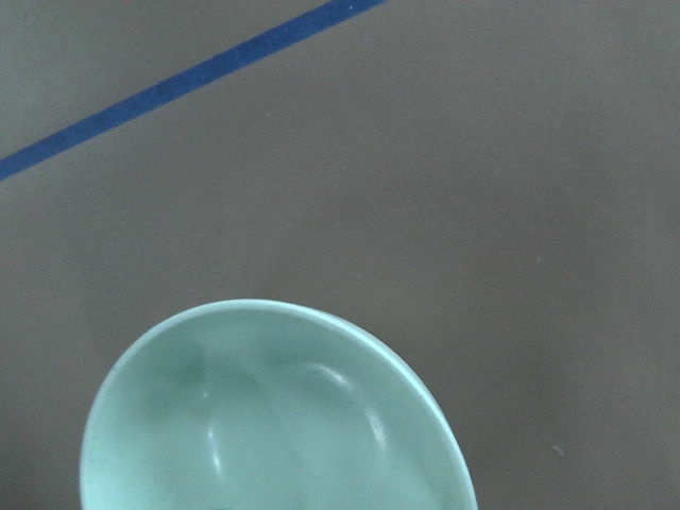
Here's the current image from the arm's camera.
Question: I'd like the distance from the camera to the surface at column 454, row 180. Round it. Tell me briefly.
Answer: About 19 cm from the camera.

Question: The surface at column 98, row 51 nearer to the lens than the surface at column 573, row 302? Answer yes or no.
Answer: No

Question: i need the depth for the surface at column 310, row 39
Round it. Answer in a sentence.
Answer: The surface at column 310, row 39 sits about 20 cm away.

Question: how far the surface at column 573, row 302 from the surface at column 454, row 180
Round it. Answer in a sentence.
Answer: They're about 6 cm apart.

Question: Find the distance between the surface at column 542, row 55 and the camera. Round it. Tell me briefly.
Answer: 18 cm or so.

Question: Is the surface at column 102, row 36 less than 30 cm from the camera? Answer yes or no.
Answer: Yes

